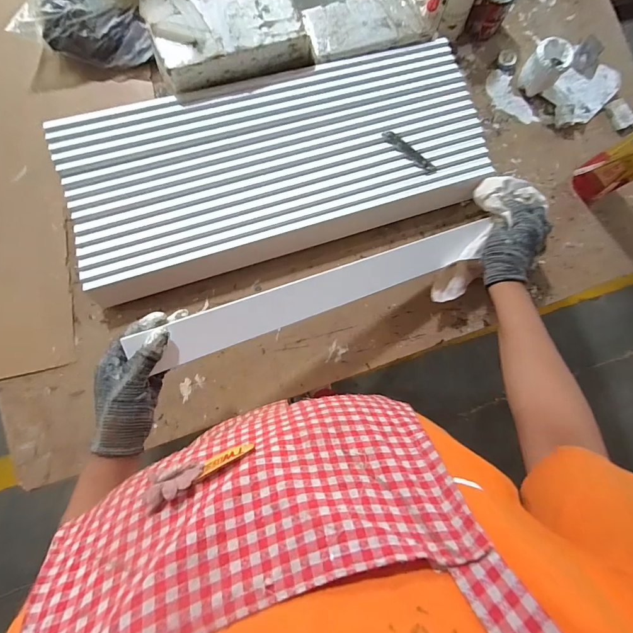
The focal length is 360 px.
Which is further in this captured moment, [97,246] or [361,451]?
[97,246]

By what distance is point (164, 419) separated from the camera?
1.803 feet

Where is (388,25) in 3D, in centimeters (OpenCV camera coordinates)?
(12.1, -48.7, 59.7)

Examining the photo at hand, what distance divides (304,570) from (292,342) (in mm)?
415

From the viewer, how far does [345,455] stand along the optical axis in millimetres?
221

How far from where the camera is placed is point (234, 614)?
0.548 feet

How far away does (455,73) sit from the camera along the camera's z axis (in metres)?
0.614

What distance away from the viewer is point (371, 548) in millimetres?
171

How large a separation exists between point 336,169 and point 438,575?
55.7 cm

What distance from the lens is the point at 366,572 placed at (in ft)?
0.537

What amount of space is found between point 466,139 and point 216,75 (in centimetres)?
41.4

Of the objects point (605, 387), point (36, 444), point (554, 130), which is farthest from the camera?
point (605, 387)

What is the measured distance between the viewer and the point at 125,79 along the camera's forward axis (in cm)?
61.0

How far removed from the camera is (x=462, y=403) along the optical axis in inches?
60.76

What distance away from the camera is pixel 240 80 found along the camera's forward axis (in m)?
0.576

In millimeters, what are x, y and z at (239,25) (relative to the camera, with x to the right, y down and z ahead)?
(-115, -435, 537)

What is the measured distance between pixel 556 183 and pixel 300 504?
2.398ft

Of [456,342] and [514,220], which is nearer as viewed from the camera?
[514,220]

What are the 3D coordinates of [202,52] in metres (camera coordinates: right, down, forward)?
(-0.167, -0.388, 0.529)

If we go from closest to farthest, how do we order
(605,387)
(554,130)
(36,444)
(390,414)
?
(390,414) < (36,444) < (554,130) < (605,387)

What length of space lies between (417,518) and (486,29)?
826 millimetres

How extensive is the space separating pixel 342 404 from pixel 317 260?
1.219 feet

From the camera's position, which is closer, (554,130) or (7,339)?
(7,339)
